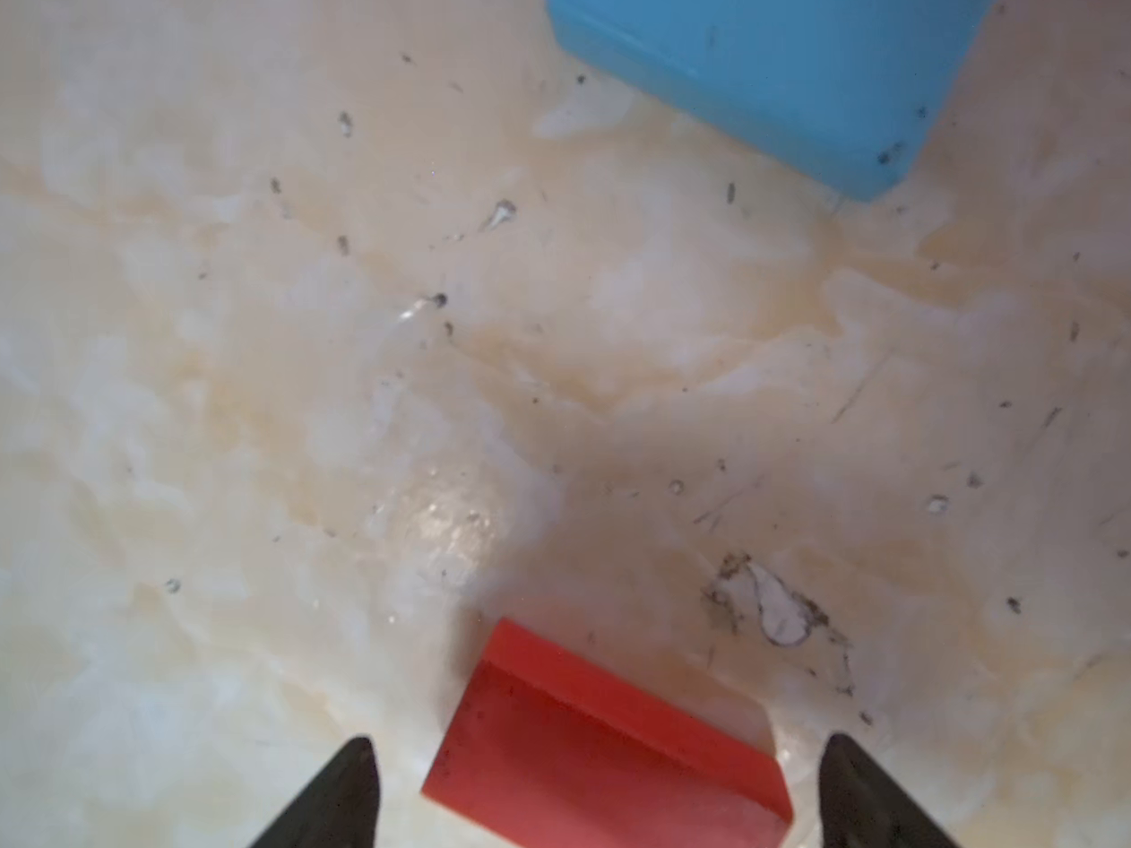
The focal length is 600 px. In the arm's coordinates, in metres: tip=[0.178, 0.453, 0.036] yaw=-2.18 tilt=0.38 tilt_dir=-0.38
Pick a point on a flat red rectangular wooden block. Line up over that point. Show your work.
Flat red rectangular wooden block: at (600, 793)
Going straight down, the gripper lands at: (595, 747)
Gap right in the image ≈ 0.000 m
Gap up in the image ≈ -0.009 m
Image right, in the arm's axes = (cos(yaw), sin(yaw)) = (cos(-2.18), sin(-2.18)) = (-0.572, -0.820)
Image up, in the arm's axes = (-sin(yaw), cos(yaw)) = (0.820, -0.572)
Move = gap right × image right + gap up × image up = 0.000 × (-0.572, -0.820) + (-0.009) × (0.820, -0.572) = (-0.007, 0.005) m
Goal = tip + move = (0.178, 0.453) + (-0.007, 0.005) = (0.171, 0.458) m
Length of the move = √((-0.007)² + 0.005²) = 0.009 m
Lined up before moving (within 0.02 m)? 0.009 < 0.02, so yes
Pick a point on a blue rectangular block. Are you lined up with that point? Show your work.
Blue rectangular block: at (767, 38)
Going straight down, the gripper lands at: (595, 747)
Gap right in the image ≈ 0.024 m
Gap up in the image ≈ 0.103 m
Image right, in the arm's axes = (cos(yaw), sin(yaw)) = (cos(-2.18), sin(-2.18)) = (-0.572, -0.820)
Image up, in the arm's axes = (-sin(yaw), cos(yaw)) = (0.820, -0.572)
Move = gap right × image right + gap up × image up = 0.024 × (-0.572, -0.820) + 0.103 × (0.820, -0.572) = (0.071, -0.079) m
Goal = tip + move = (0.178, 0.453) + (0.071, -0.079) = (0.249, 0.374) m
Length of the move = √(0.071² + (-0.079)²) = 0.106 m
Lined up (within 0.02 m)? 0.106 ≥ 0.02, so no
